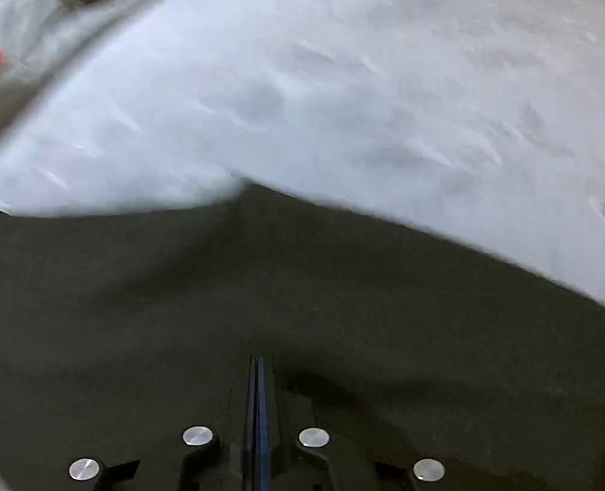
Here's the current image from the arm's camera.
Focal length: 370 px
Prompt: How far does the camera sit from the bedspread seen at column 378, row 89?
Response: Roughly 29.2 cm from the viewpoint.

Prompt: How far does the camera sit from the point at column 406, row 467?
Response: Roughly 6.7 cm from the viewpoint.

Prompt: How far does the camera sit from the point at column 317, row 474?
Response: Roughly 6.8 cm from the viewpoint.

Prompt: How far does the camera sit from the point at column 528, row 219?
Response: Roughly 18.7 cm from the viewpoint.

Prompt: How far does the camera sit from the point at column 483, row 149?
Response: Roughly 22.8 cm from the viewpoint.

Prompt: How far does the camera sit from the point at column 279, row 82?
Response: Roughly 33.1 cm from the viewpoint.

